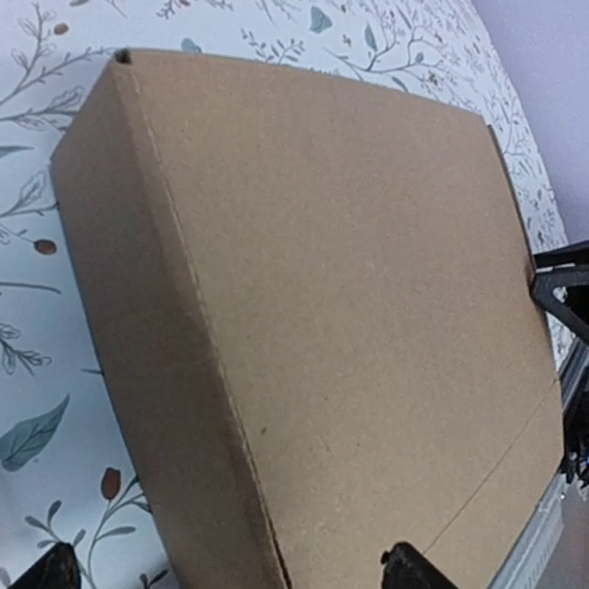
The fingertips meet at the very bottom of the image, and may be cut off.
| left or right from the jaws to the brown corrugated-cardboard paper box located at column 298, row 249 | Right |
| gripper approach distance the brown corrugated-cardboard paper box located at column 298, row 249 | 0.069 m |
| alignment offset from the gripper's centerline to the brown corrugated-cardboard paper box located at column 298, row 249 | 0.019 m right, then 0.051 m up |
